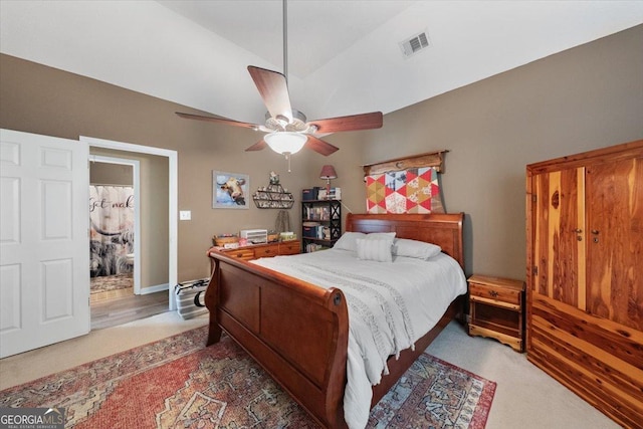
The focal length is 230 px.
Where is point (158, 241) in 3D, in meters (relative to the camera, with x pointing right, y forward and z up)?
(-2.91, 4.17, -0.48)

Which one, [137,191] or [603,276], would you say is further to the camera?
[137,191]

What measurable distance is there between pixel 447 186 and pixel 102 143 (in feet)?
13.8

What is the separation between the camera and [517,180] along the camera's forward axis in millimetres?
2494

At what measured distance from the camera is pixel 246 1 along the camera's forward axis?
221cm

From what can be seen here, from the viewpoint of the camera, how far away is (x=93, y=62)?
251 centimetres

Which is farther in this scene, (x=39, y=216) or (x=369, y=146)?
(x=369, y=146)

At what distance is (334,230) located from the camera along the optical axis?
421 centimetres

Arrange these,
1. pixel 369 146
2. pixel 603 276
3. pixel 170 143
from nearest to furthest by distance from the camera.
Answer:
pixel 603 276 → pixel 170 143 → pixel 369 146

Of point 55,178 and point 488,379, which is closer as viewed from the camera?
point 488,379

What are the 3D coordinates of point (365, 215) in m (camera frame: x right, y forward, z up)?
(0.70, 3.75, -0.02)

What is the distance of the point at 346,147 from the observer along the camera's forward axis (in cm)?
413

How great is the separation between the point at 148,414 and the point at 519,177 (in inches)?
148

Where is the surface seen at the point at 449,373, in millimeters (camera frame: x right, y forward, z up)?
(1046, 1908, -1297)

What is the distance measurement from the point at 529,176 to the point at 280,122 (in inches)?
88.1

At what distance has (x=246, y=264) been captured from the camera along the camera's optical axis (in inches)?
72.3

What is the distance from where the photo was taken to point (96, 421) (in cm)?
147

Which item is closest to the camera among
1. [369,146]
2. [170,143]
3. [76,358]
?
[76,358]

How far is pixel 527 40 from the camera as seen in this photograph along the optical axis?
7.42ft

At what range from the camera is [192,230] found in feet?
11.2

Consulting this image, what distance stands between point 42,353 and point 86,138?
221cm

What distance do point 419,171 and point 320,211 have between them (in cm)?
189

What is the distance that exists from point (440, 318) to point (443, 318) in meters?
0.18
